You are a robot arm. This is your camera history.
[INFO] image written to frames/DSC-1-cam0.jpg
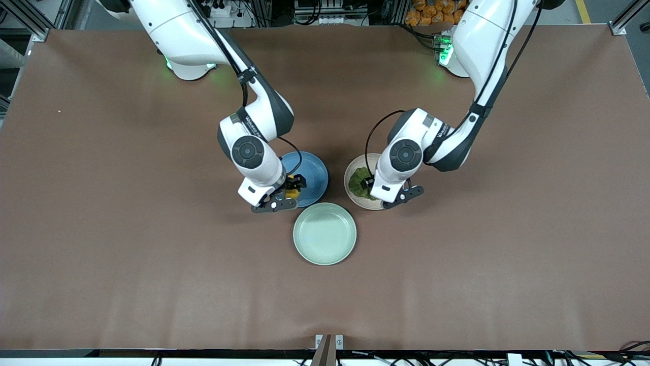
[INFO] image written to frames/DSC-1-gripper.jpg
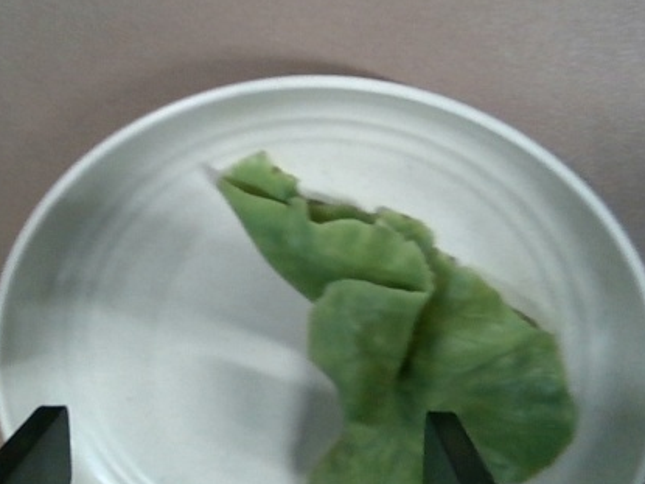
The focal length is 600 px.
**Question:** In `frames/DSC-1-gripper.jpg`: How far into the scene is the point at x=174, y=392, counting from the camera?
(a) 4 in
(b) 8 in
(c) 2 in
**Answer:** (b) 8 in

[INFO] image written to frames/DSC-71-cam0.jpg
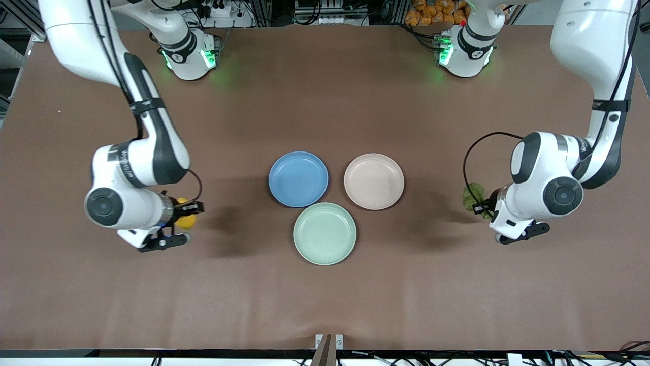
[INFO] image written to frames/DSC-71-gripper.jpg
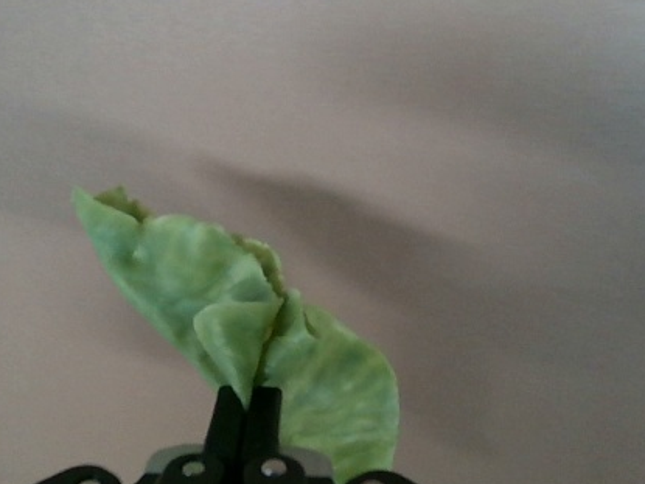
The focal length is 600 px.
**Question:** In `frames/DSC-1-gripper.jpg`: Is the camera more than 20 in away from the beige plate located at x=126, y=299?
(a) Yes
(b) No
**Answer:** (b) No

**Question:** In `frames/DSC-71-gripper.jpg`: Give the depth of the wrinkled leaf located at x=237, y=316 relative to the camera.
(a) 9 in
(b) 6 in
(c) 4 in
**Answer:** (b) 6 in

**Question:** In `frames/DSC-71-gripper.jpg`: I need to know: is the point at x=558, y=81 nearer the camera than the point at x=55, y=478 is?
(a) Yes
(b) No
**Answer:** (b) No

